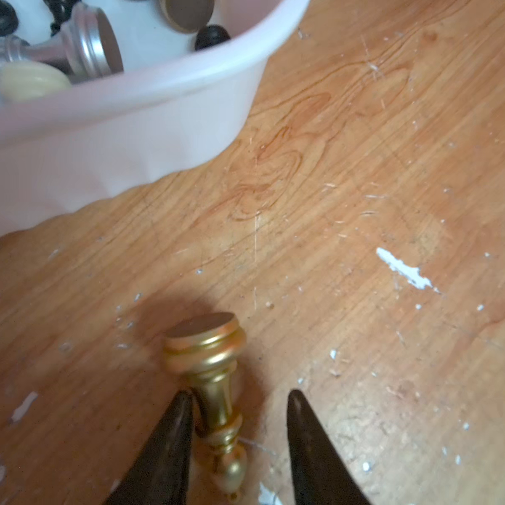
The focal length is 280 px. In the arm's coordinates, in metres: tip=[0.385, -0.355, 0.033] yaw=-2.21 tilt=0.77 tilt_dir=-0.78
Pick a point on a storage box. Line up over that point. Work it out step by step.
Storage box: pixel (4, 175)
Where the gripper would land: (237, 403)
Error right in the picture ≈ -0.062 m
Error up in the picture ≈ 0.057 m
Picture right, in the arm's axes = (cos(yaw), sin(yaw)) = (cos(-2.21), sin(-2.21)) = (-0.597, -0.803)
Picture up, in the arm's axes = (-sin(yaw), cos(yaw)) = (0.803, -0.597)
Move = error right × picture right + error up × picture up = -0.062 × (-0.597, -0.803) + 0.057 × (0.803, -0.597) = (0.083, 0.016) m
Goal = tip + move = (0.385, -0.355) + (0.083, 0.016) = (0.468, -0.339) m
Distance to move = √(0.083² + 0.016²) = 0.085 m
Lined up to begin with (within 0.02 m)? 0.085 ≥ 0.02, so no
